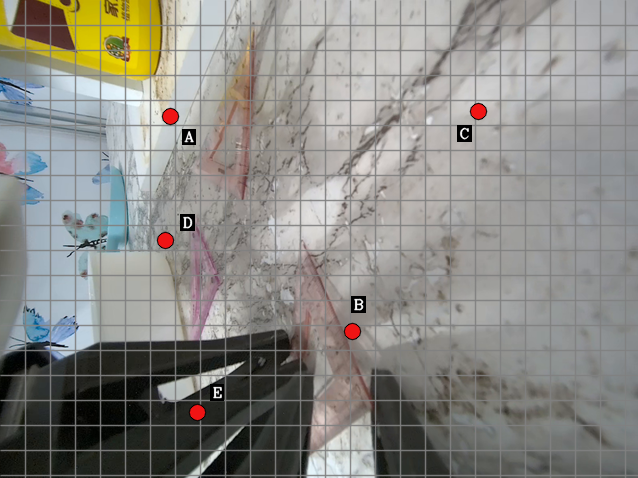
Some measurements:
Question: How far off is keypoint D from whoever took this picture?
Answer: 12.7 inches

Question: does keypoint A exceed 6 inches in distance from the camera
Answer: yes

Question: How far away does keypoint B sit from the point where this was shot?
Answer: 4.2 inches

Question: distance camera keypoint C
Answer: 2.7 inches

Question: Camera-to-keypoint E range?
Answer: 3.3 inches

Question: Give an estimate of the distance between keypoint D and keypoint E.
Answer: 11.1 inches

